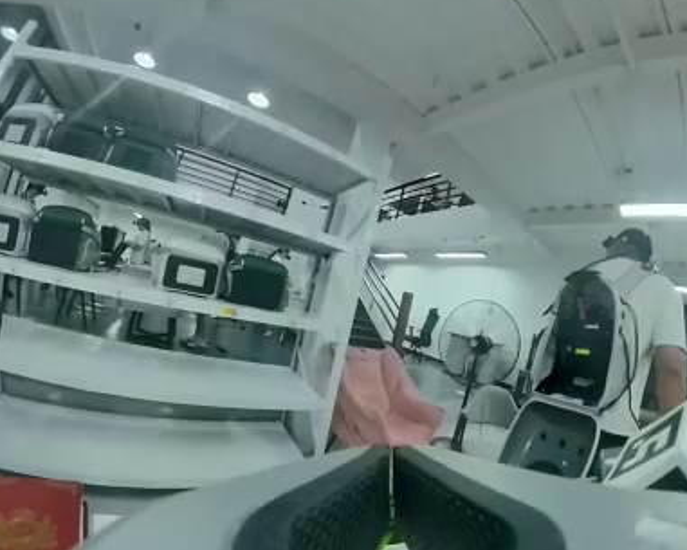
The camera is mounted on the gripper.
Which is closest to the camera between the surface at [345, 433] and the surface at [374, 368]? The surface at [345, 433].
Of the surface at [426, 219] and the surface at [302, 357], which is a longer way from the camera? The surface at [426, 219].
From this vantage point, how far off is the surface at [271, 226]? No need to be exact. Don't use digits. Four feet.
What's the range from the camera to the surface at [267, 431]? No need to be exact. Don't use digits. Five feet.
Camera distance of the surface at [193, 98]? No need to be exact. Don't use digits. Three feet.
